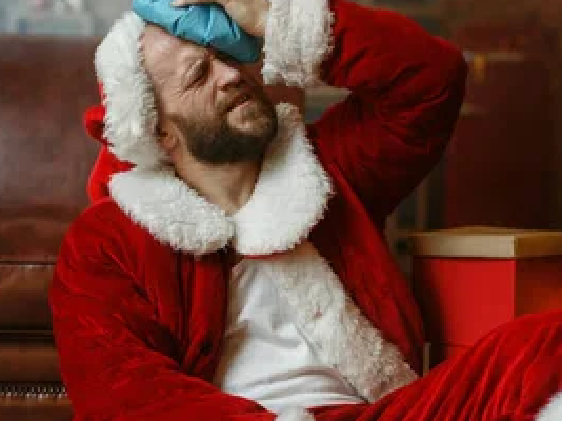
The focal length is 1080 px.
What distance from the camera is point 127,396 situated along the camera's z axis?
1.46 metres

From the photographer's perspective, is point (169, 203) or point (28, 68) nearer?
point (169, 203)

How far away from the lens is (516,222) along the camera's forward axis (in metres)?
6.16

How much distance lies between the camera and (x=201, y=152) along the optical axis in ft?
5.52

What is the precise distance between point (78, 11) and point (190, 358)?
5.22 m

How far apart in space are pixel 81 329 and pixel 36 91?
1.31m

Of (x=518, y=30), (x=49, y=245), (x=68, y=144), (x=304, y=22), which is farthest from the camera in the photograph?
(x=518, y=30)

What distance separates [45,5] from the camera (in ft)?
21.5

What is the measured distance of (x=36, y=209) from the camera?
2.29 meters

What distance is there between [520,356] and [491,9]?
5448mm

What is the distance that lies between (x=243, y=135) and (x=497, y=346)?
0.50m

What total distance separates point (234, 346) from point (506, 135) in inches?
182

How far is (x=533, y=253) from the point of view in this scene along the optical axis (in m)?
1.75

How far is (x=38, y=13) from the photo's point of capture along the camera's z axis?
6.51 meters

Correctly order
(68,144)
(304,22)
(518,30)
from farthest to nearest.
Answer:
1. (518,30)
2. (68,144)
3. (304,22)

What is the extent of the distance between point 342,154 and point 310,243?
171 millimetres

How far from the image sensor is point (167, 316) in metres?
1.59

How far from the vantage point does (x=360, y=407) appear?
1578mm

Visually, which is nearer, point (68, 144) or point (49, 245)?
point (49, 245)

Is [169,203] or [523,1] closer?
[169,203]

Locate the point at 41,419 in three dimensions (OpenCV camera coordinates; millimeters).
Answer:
(-456, 401, 2102)

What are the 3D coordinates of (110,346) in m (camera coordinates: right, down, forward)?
(-0.23, 0.19, 1.51)

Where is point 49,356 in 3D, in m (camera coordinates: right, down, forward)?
(-0.44, 0.28, 2.10)
